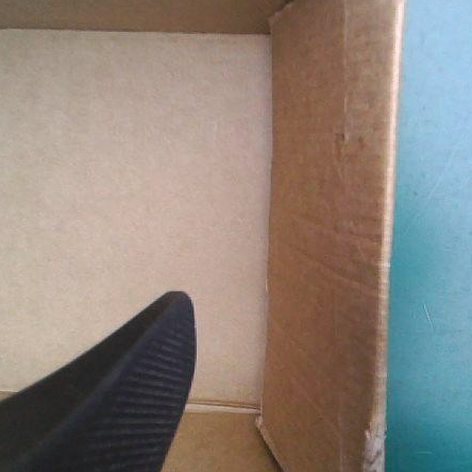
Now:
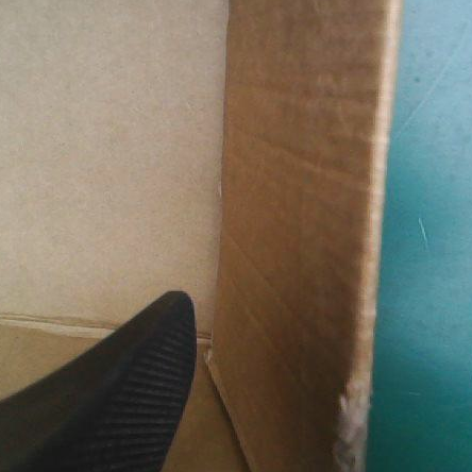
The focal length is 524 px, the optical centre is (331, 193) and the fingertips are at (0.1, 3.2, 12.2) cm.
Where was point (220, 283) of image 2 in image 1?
[269, 360]
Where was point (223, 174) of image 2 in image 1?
[269, 274]
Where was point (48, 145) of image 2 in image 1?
[131, 254]
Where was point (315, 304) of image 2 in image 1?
[346, 372]
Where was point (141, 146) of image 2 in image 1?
[203, 252]
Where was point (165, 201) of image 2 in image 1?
[221, 295]
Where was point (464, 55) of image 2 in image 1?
[450, 174]
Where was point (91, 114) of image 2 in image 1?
[165, 229]
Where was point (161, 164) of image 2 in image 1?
[218, 265]
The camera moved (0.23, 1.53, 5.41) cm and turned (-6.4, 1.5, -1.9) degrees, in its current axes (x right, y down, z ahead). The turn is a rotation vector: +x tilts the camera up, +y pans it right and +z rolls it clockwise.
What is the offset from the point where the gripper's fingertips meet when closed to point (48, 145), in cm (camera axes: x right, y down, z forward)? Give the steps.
Same point in image 1: (131, 254)
Lens distortion: small
With the camera's turn undone = (131, 254) rotated by (6.4, -1.5, 1.9) degrees = (115, 189)
Disparity in x = 115 − 48 = 67 px
Pixels from centre = 115 − 331 = -216 px
Depth = (focal length × move right − pixels from centre × move ahead) ÷ disparity = (524 × 0.23 − (-216) × 5.41) ÷ 67 = (120.52 − (-1168.56)) ÷ 67 = 1289.08 ÷ 67 = 19.2 cm
Right of the camera = (x − centre x) × depth ÷ focal length = (48 − 331) × 19.2 ÷ 524 = -10.4 cm
Down from the camera = (y − centre y) × depth ÷ focal length = (145 − 193) × 19.2 ÷ 524 = -1.8 cm
Offset = (right, down, depth) − fingertips = (-10.4, -1.8, 19.2) − (0.1, 3.2, 12.2) = (-10.5, -5.0, 7.0) cm
Would the fingertips close on that exact spot? no
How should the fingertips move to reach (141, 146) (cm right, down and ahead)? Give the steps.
Same point in image 1: (203, 252)
Lens distortion: small
With the camera's turn undone = (203, 252) rotated by (6.4, -1.5, 1.9) degrees = (188, 189)
Disparity in x = 188 − 141 = 47 px
Pixels from centre = 188 − 331 = -143 px
Depth = (focal length × move right − pixels from centre × move ahead) ÷ disparity = (524 × 0.23 − (-143) × 5.41) ÷ 47 = (120.52 − (-773.63)) ÷ 47 = 894.15 ÷ 47 = 19.0 cm
Right of the camera = (x − centre x) × depth ÷ focal length = (141 − 331) × 19.0 ÷ 524 = -6.9 cm
Down from the camera = (y − centre y) × depth ÷ focal length = (146 − 193) × 19.0 ÷ 524 = -1.7 cm
Offset = (right, down, depth) − fingertips = (-6.9, -1.7, 19.0) − (0.1, 3.2, 12.2) = (-7.0, -4.9, 6.8) cm
Would the fingertips close on that exact spot? no
